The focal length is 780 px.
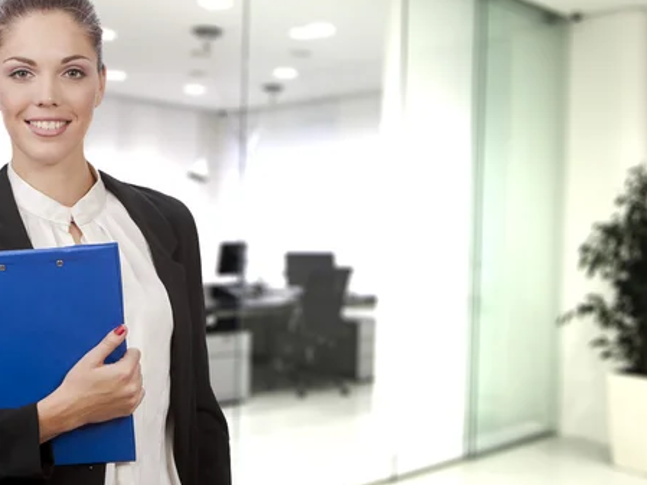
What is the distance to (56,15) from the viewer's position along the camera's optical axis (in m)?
1.07

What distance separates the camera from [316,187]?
159 inches

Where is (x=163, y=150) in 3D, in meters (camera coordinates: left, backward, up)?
(0.70, -3.41, 0.41)

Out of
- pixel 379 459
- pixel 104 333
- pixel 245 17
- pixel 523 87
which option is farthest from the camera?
pixel 523 87

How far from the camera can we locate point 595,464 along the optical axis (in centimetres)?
521

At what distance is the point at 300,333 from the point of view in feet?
13.1

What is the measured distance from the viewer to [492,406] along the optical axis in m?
5.38

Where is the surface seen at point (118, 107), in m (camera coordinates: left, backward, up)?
(0.83, -3.16, 0.55)

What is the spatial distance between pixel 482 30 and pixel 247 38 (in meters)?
2.06

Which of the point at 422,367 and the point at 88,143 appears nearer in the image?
the point at 88,143

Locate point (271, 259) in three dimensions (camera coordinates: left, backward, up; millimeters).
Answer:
(257, -3864, -85)

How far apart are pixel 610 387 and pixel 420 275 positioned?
1.52 m

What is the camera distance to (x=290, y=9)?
3905 millimetres

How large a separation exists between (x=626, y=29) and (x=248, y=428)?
396 centimetres

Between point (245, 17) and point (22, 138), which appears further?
point (245, 17)

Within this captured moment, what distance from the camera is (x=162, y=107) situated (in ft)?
11.3

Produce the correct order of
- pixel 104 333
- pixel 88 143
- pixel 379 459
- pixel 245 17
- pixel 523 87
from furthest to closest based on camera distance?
pixel 523 87 → pixel 379 459 → pixel 245 17 → pixel 88 143 → pixel 104 333

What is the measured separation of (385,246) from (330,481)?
133 centimetres

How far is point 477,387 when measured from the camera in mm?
5248

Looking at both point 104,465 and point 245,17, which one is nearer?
point 104,465

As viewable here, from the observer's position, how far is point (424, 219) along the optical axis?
4.78 metres

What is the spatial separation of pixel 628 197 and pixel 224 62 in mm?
2918

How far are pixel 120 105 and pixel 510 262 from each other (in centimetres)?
325
